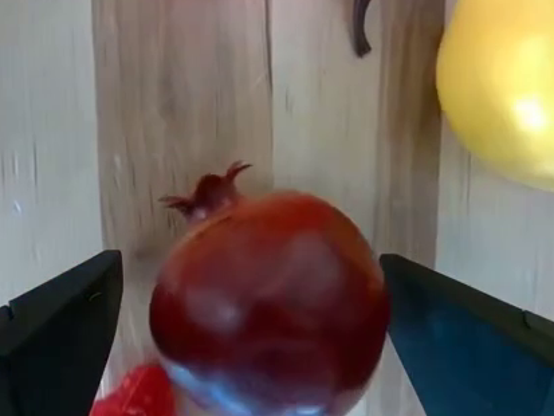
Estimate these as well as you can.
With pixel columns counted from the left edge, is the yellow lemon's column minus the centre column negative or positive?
positive
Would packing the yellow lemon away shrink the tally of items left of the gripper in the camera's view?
no
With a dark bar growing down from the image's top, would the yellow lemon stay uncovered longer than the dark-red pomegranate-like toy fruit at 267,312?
no
